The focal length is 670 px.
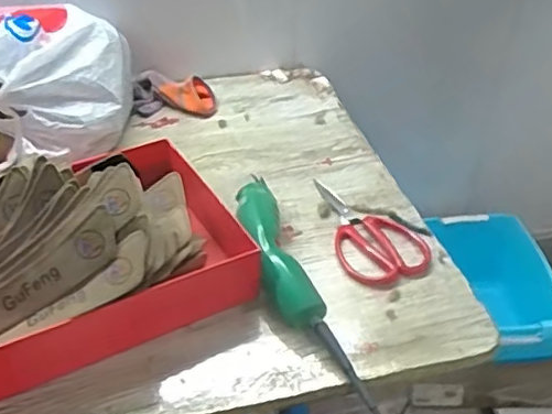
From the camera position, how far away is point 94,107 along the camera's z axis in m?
0.871

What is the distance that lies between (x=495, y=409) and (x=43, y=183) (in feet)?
3.011

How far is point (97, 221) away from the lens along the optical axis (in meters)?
0.613

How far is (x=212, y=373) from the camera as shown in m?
0.631

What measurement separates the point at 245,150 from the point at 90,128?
21.2cm

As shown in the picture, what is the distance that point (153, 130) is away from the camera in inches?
39.34

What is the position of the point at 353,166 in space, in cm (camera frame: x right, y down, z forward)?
(10.3, -5.4, 91.2)

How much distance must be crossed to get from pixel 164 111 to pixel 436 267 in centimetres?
49.1

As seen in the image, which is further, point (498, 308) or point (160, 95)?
point (498, 308)

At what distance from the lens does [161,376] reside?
63.4 centimetres

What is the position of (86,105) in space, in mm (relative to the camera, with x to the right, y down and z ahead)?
(-248, -133, 866)

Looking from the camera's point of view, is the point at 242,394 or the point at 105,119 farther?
the point at 105,119

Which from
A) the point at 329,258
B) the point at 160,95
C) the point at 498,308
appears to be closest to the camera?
the point at 329,258

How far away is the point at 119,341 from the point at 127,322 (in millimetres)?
23

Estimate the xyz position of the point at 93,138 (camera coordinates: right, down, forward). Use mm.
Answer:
(-239, -90, 867)

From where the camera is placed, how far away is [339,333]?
26.32 inches

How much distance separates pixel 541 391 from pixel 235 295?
72.0cm

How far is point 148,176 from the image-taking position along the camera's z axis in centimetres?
82.0

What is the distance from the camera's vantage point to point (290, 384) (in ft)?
2.048

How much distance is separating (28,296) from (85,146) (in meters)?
0.303

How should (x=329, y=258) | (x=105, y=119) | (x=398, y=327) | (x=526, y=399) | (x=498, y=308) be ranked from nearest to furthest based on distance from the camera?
(x=398, y=327) < (x=329, y=258) < (x=105, y=119) < (x=526, y=399) < (x=498, y=308)

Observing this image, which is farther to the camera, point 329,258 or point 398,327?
point 329,258

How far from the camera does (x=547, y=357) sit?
115.8cm
